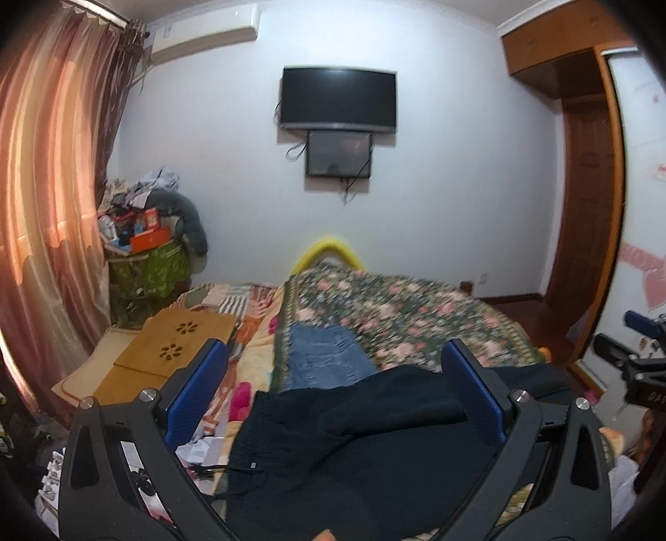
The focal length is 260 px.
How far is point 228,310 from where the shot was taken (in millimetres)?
936

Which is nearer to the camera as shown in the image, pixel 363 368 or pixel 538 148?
pixel 363 368

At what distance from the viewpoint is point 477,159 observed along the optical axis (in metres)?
1.517

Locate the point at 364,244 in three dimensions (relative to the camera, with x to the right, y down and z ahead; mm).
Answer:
(197, -156, 1688)

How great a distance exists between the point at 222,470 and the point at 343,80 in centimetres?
177.5

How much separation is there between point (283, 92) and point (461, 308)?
4.874 ft

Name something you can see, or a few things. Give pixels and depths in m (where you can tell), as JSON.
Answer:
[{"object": "floral cover", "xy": [399, 312], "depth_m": 0.797}, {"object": "cluttered green bin", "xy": [145, 266], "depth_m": 1.153}, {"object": "wooden lap board", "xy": [166, 349], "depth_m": 0.607}, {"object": "wardrobe door", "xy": [591, 200]}]

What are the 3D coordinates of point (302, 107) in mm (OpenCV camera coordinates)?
(-190, -960, 1307)

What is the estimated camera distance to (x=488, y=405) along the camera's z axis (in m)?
0.071

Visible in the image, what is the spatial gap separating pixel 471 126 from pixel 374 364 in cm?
175.7

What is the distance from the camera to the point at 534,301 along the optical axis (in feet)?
6.355

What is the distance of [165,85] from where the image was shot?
1.184 meters

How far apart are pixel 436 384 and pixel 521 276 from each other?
2.107 m

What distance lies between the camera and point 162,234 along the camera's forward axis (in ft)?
4.077

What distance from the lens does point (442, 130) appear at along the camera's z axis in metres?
1.445

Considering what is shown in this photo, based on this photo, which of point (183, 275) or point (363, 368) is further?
point (183, 275)

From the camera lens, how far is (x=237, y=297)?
3.394 ft

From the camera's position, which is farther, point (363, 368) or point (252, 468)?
point (363, 368)
